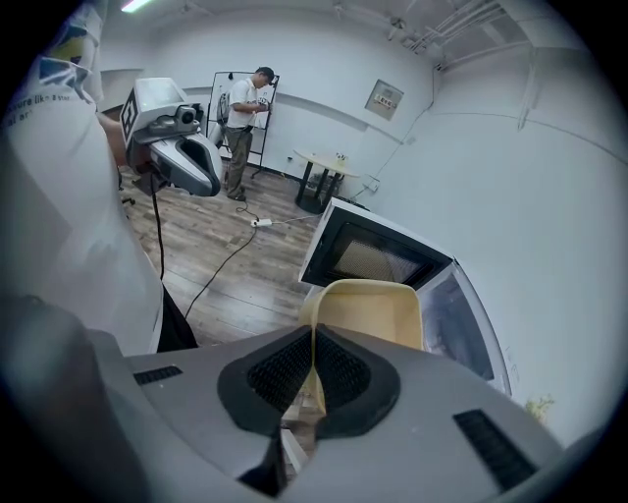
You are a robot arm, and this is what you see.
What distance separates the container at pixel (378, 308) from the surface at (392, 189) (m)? 2.53 m
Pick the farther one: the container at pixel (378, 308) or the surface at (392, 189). the surface at (392, 189)
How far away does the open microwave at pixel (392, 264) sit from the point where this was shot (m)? 0.34 m
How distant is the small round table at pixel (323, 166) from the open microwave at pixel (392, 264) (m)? 1.54 m
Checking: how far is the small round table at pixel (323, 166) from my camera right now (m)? 1.53 m
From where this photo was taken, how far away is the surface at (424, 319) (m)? 0.39 m
